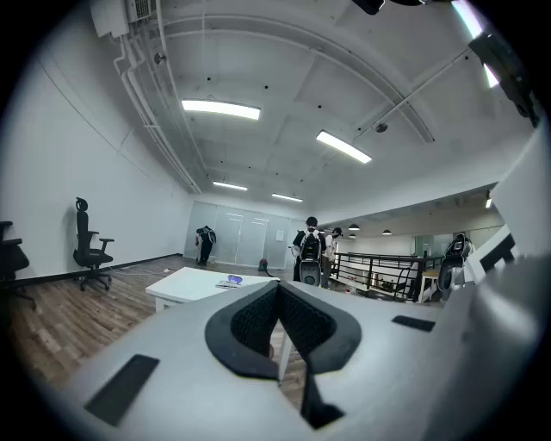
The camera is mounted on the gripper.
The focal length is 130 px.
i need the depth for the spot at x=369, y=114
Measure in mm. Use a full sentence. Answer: The depth of the spot at x=369, y=114 is 1824 mm.
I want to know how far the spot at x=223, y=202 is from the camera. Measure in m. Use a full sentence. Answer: In camera coordinates, the spot at x=223, y=202 has a depth of 5.202 m.
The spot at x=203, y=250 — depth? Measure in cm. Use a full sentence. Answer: The depth of the spot at x=203, y=250 is 417.8 cm.
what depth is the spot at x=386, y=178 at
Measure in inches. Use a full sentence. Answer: The estimated depth of the spot at x=386, y=178 from the camera is 104.0 in.
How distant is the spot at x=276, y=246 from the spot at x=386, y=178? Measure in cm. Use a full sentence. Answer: Taking depth into account, the spot at x=386, y=178 and the spot at x=276, y=246 are 453.4 cm apart.
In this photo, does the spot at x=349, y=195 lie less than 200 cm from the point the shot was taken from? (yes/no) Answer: No
